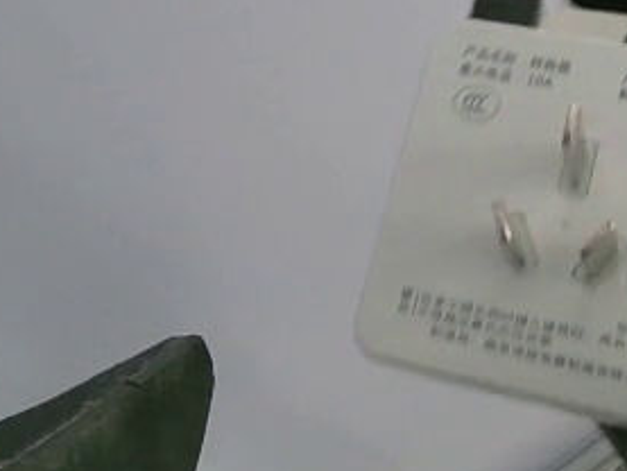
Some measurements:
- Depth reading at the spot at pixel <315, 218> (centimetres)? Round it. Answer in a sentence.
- The image puts the spot at pixel <315, 218> at a depth of 72 cm.
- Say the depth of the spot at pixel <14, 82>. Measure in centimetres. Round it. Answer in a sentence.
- The estimated depth of the spot at pixel <14, 82> from the camera is 66 cm.
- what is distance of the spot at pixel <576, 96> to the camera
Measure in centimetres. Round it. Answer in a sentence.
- The distance from the camera to the spot at pixel <576, 96> is 14 cm.
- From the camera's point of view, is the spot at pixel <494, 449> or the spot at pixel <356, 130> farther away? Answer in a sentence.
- Of the spot at pixel <356, 130> and the spot at pixel <494, 449>, the one sitting further away is the spot at pixel <494, 449>.
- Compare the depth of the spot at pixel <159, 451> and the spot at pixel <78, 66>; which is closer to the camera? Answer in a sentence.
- Of the spot at pixel <78, 66> and the spot at pixel <159, 451>, the one nearer the lens is the spot at pixel <159, 451>.
